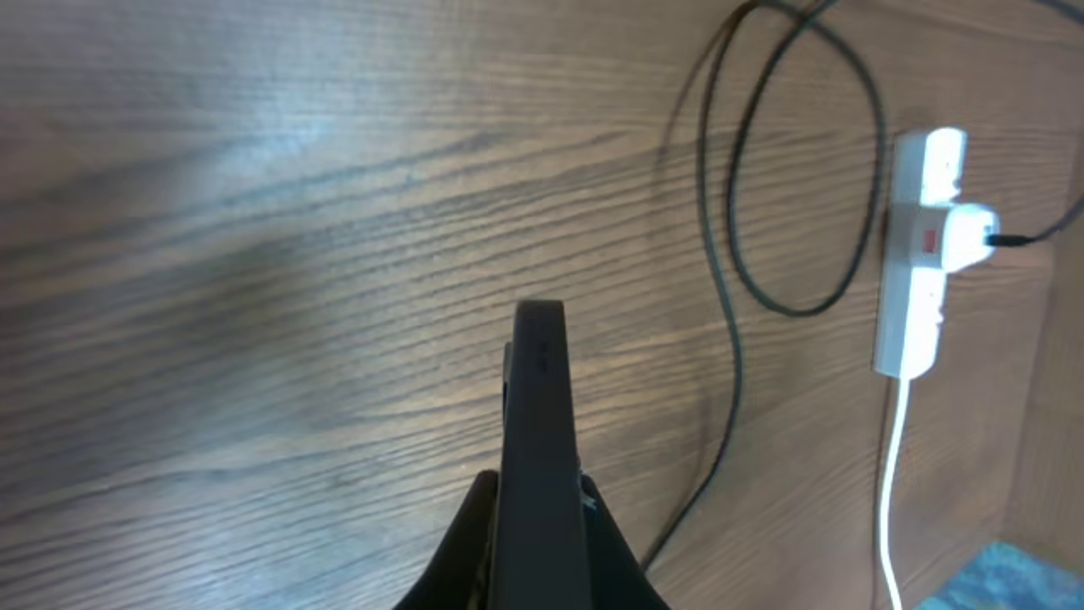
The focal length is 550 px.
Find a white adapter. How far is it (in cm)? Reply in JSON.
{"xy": [939, 227], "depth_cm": 41.0}
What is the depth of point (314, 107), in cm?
21.5
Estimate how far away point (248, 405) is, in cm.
22.4
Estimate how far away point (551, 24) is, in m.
0.262
